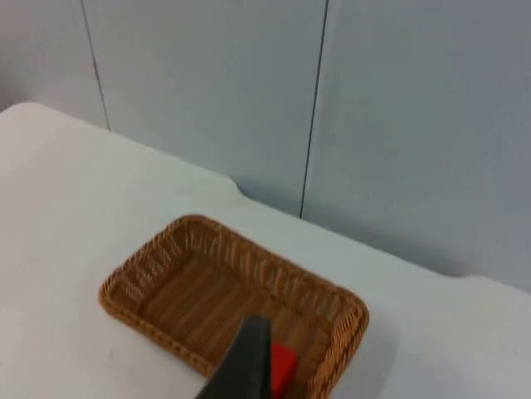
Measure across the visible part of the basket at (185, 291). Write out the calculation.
Actual span ~ 30.0 cm
Opposite edges: (130, 256), (343, 368)
Apparent span = sqrt((343 - 130)**2 + (368 - 256)**2) = 241 px
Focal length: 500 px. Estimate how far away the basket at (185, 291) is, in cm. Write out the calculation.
Distance = focal length * actual span / apparent span = 500 * 30.0 / 241 = 62.2 cm
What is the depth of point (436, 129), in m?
0.634
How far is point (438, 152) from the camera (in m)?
0.653
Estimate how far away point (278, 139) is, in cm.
77.3
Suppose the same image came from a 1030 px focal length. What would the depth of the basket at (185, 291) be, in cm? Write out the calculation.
Distance = focal length * actual span / apparent span = 1030 * 30.0 / 241 = 128.2 cm
